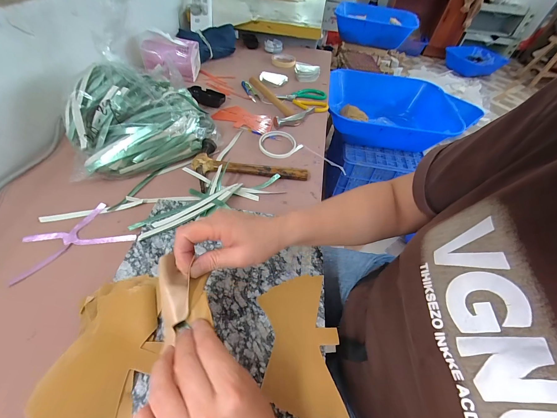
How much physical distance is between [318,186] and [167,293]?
36.3 centimetres

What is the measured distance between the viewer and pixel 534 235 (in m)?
0.172

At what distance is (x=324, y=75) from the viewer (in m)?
0.836

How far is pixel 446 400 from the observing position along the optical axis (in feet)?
0.612

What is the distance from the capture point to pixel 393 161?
1122 mm

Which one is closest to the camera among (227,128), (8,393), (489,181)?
(489,181)

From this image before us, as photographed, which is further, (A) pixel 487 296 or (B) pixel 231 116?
(B) pixel 231 116

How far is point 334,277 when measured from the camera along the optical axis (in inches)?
19.90

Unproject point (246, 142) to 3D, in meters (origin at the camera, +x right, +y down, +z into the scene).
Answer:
(-0.078, -0.160, 0.585)

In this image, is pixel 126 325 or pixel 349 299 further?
pixel 349 299

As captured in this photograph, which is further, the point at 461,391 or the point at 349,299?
the point at 349,299

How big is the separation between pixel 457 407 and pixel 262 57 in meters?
1.049

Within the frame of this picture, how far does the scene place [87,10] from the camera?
0.563 metres

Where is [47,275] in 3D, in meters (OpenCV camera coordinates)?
(-0.328, 0.095, 0.342)

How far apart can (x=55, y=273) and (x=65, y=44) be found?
53.1cm

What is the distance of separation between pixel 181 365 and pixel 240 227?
0.129 meters

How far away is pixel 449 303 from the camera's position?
20.8 cm

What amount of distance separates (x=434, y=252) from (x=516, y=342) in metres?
0.083

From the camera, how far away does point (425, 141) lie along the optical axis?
1094mm

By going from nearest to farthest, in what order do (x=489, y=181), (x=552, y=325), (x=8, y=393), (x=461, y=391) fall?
(x=552, y=325), (x=461, y=391), (x=489, y=181), (x=8, y=393)

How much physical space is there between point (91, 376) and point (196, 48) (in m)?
0.816

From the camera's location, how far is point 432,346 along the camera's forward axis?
0.681 ft

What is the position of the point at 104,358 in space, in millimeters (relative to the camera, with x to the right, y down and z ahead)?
(-194, 166, 269)
